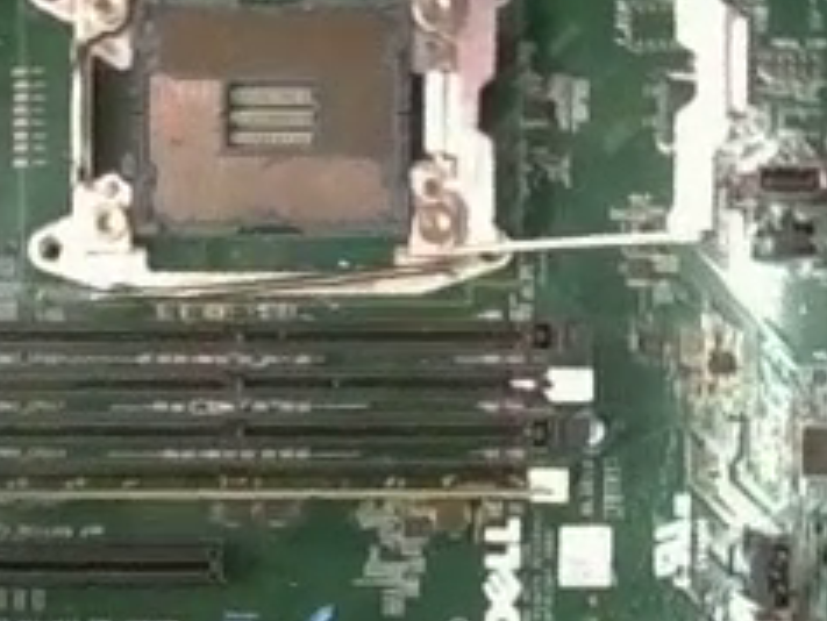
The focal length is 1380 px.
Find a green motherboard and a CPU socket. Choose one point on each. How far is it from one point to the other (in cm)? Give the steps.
Green motherboard: pixel (207, 305), depth: about 29.5 cm
CPU socket: pixel (246, 120), depth: about 29.3 cm
Offset across the image: about 4.0 cm
Depth offset = 29.5 - 29.3 = 0.2 cm
Distance = sqrt(offset across the image^2 + depth offset^2) = sqrt(4.0^2 + 0.2^2) = 4.0 cm
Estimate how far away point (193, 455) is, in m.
0.294
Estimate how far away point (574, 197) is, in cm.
29.6
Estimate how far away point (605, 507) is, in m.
0.298
